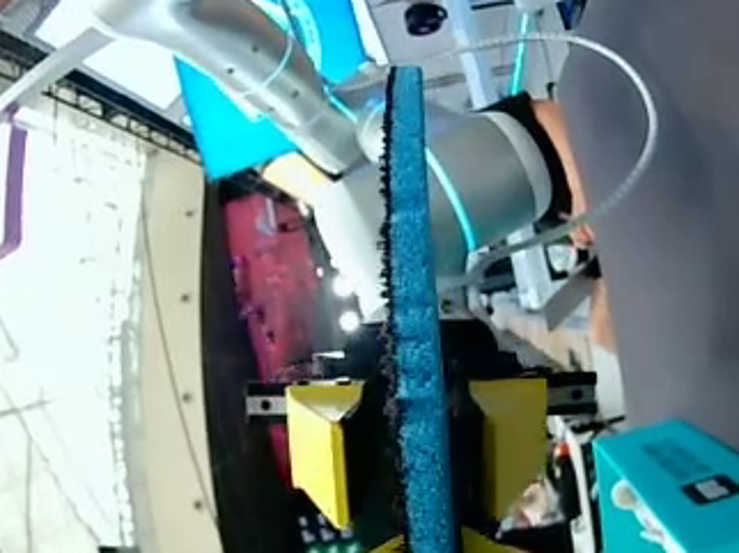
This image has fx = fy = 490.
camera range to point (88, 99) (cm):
438
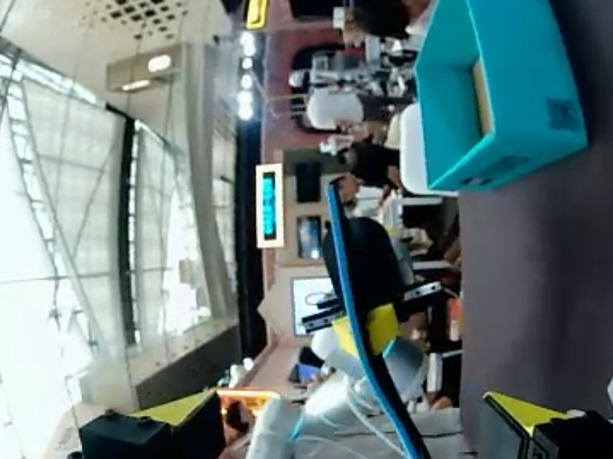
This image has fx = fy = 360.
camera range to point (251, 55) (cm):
646
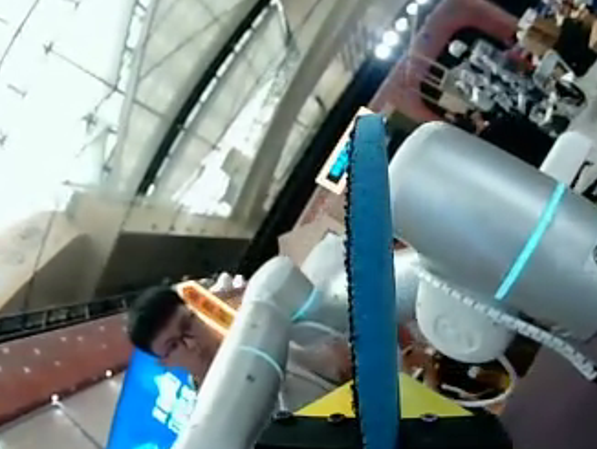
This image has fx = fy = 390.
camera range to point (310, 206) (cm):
765
